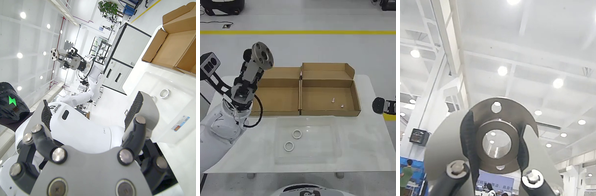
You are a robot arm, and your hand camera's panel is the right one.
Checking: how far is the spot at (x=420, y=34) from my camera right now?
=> 5.72 m
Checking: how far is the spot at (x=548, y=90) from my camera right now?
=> 6.75 m
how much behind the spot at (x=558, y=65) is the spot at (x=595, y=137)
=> 2.29 m
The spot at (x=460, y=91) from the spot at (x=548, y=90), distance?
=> 3.05 m
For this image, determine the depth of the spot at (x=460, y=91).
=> 6.92 m
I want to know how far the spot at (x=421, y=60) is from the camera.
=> 6.53 m
